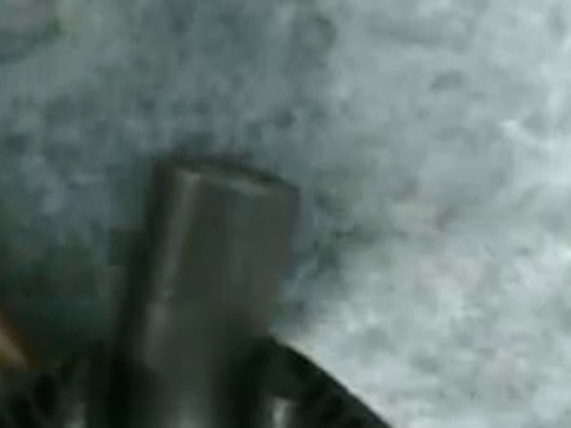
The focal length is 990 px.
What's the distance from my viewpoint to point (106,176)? 122 mm
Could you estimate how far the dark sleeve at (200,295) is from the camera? 110 mm
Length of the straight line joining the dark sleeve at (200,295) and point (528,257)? 44 mm
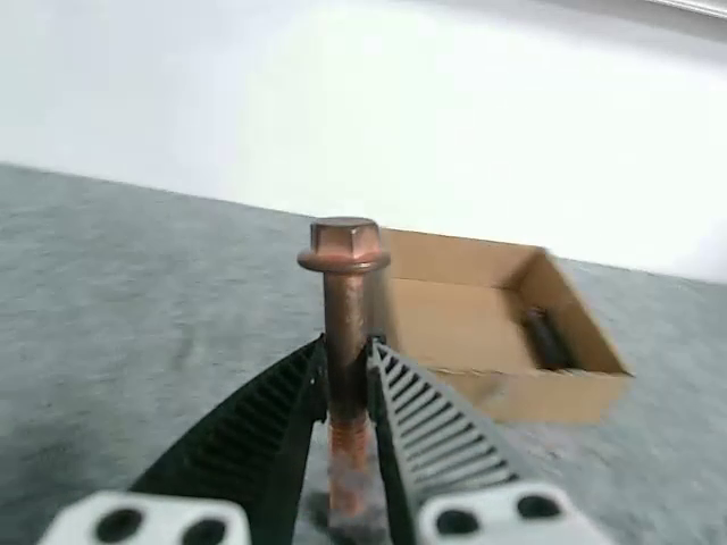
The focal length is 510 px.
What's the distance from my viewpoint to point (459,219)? 507 mm
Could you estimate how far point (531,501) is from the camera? 79 mm
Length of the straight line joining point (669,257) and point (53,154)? 611 mm
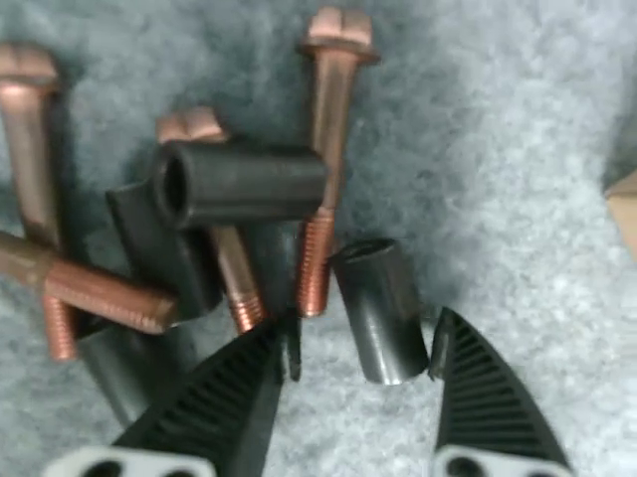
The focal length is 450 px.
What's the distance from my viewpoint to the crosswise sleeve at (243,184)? 91 mm
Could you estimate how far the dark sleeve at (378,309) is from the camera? 108 mm
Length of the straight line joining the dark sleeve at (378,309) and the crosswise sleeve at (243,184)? 44 mm
